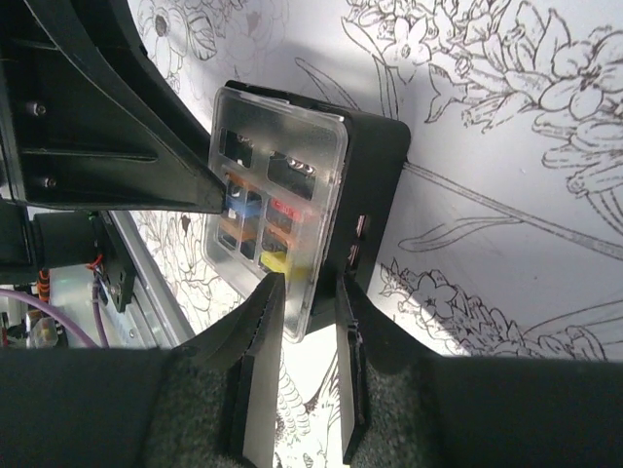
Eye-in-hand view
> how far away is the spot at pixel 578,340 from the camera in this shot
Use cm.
11.1
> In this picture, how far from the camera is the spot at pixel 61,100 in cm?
15.2
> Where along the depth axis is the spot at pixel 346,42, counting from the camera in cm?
16.3
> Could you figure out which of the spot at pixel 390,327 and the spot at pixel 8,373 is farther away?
spot at pixel 390,327
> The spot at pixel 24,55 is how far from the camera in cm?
14.0
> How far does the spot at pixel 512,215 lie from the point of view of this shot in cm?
12.1
